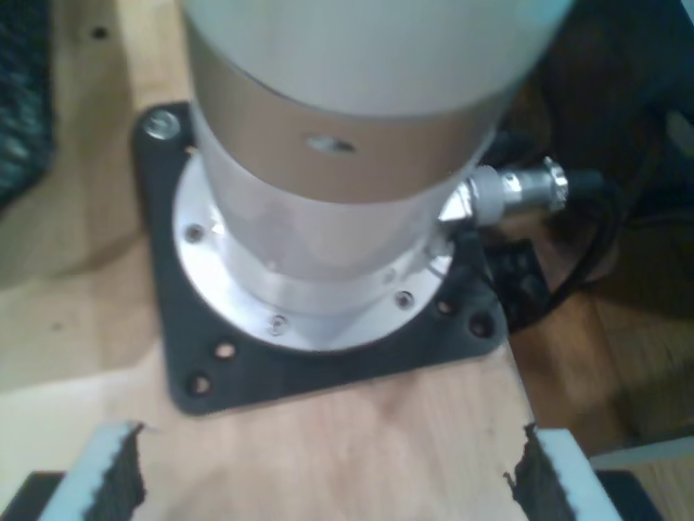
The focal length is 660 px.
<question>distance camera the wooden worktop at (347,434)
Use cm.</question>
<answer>27.3 cm</answer>
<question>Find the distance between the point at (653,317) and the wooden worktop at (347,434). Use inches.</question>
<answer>39.5 in</answer>
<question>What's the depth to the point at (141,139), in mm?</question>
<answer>302 mm</answer>
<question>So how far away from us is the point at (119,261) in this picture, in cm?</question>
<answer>28.6 cm</answer>
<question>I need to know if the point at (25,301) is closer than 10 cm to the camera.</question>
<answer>No</answer>
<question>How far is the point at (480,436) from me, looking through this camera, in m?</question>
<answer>0.280 m</answer>
